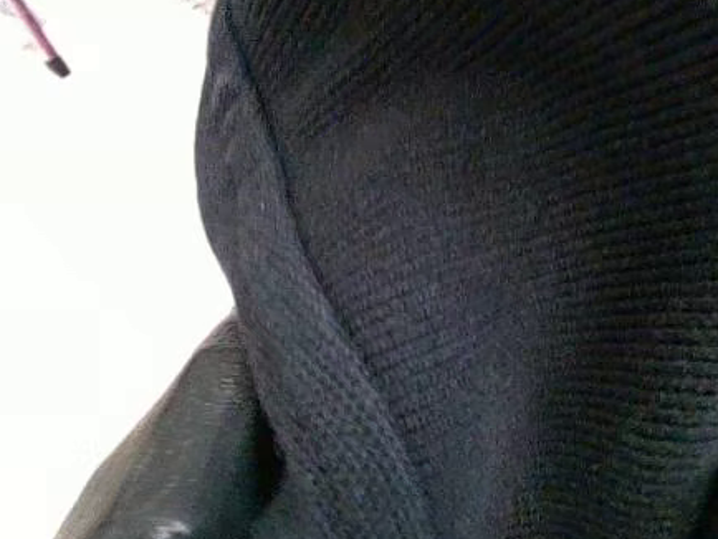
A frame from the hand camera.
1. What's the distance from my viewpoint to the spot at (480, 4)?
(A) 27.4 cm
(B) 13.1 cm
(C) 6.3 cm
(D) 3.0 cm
C
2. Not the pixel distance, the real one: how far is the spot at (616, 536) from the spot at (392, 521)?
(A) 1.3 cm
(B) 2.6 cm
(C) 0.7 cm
B
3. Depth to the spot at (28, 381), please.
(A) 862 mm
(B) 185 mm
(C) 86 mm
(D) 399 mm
A
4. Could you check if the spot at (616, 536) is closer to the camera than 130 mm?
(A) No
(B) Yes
B
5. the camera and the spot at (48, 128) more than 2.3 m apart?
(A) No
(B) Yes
A
